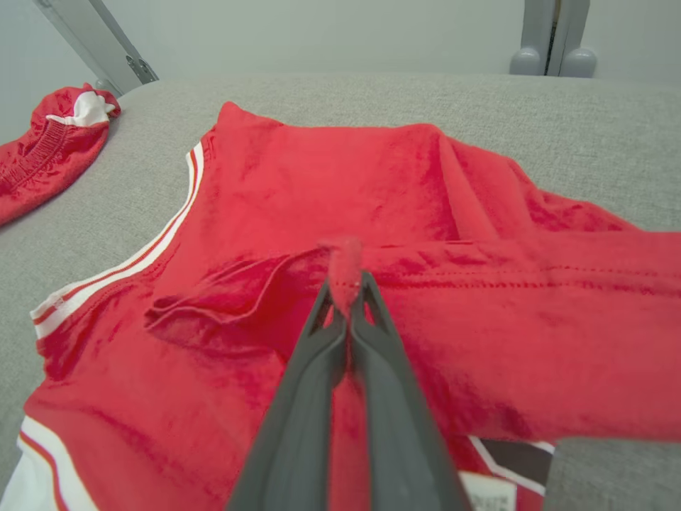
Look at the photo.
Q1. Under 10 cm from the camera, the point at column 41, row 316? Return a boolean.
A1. False

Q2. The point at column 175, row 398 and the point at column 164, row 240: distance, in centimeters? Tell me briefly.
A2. It comes to 11.4 cm.

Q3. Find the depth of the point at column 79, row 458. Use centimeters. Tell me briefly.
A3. Approximately 16.1 cm.

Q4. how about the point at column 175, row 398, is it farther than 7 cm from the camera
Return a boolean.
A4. True

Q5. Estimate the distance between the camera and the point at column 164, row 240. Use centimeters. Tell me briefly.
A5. 23.9 cm or so.

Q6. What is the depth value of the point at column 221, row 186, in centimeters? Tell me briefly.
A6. Close to 24.4 cm.

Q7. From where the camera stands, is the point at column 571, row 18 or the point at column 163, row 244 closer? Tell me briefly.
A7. The point at column 163, row 244 is nearer.

